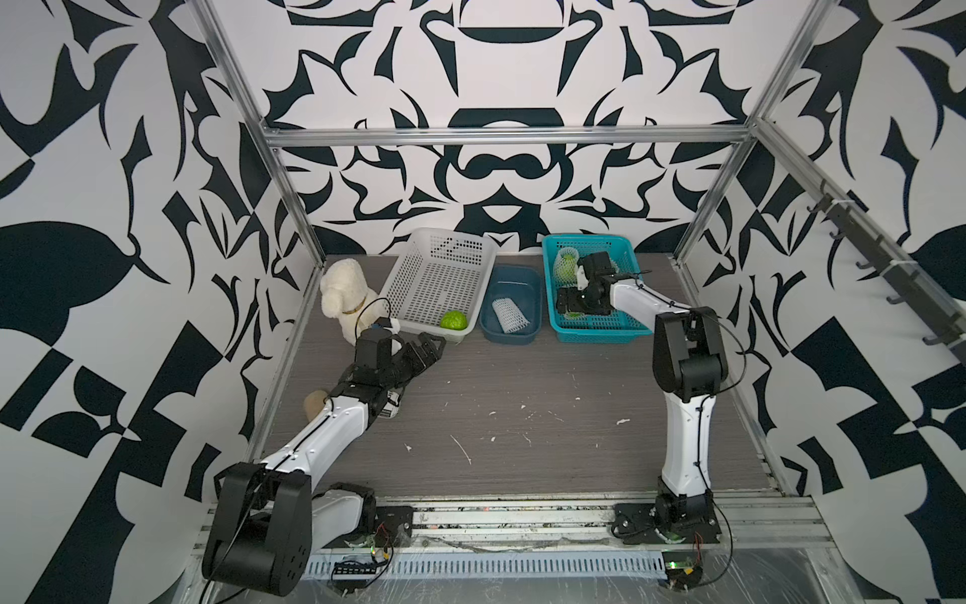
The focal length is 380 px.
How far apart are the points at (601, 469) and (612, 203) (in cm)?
73.3
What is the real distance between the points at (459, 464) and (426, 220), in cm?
68.9
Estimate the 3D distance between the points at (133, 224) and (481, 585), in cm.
85.4
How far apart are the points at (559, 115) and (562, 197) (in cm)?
24.0
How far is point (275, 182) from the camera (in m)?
1.019
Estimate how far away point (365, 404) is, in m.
0.608
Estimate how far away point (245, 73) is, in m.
0.845
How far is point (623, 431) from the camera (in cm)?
88.4
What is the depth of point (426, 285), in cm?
114.5
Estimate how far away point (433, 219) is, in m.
1.154
